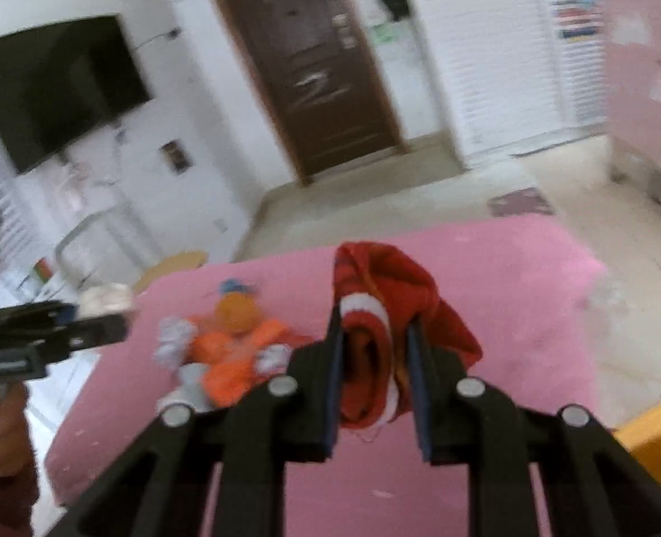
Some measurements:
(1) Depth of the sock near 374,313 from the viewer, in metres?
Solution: 0.103 m
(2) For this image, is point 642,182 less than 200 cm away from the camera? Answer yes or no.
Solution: yes
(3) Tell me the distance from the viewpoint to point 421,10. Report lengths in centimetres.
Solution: 134.0 cm
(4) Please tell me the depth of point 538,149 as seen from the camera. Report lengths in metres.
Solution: 1.724 m
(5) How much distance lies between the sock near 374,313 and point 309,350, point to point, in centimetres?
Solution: 2.2 cm
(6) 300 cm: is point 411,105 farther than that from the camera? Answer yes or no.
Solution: no
